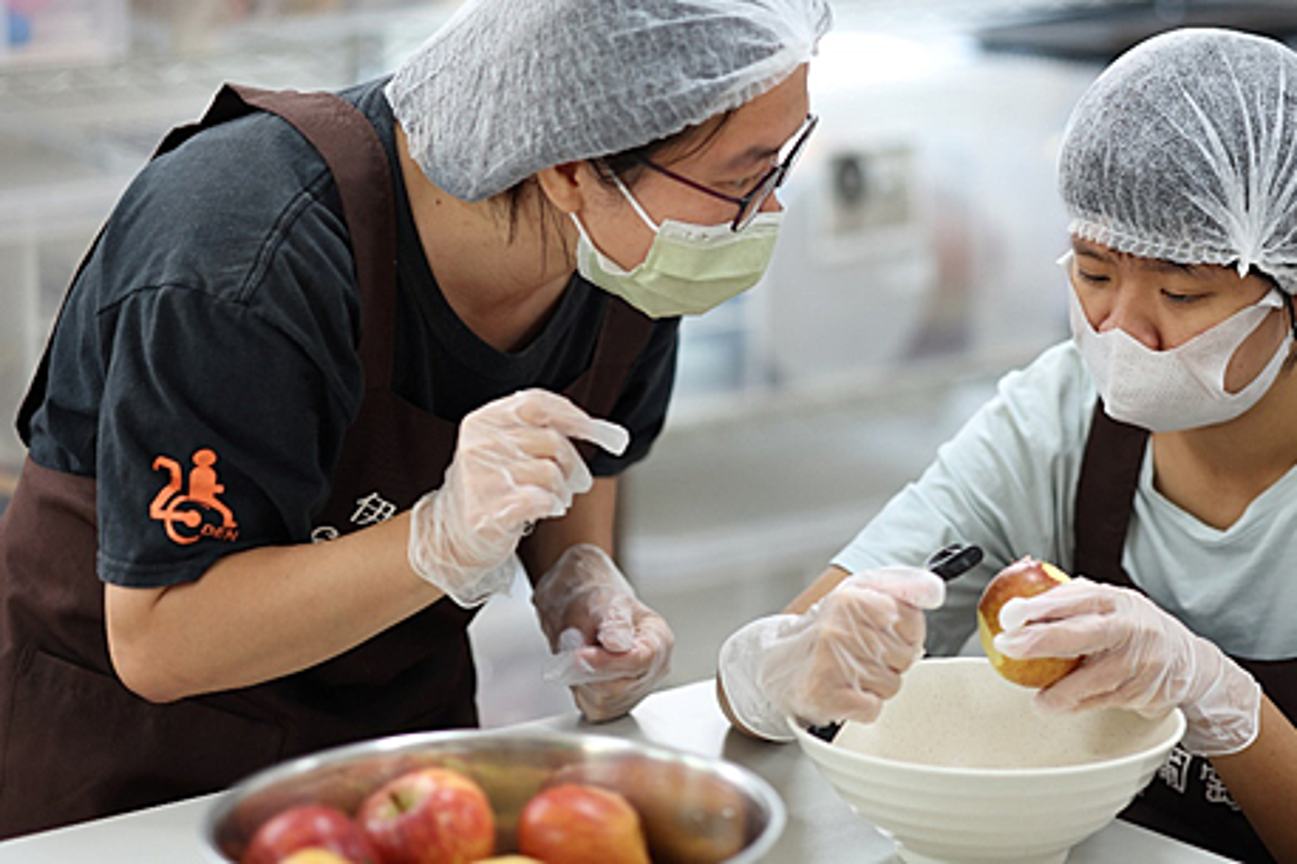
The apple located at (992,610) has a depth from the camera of 1.8 m.
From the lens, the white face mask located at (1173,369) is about 1.9 m away.
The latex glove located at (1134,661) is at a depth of 1.7 m.
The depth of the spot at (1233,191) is 1.9 m.
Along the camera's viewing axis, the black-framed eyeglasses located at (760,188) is 1.9 m out.
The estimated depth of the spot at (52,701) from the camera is 1.9 m.
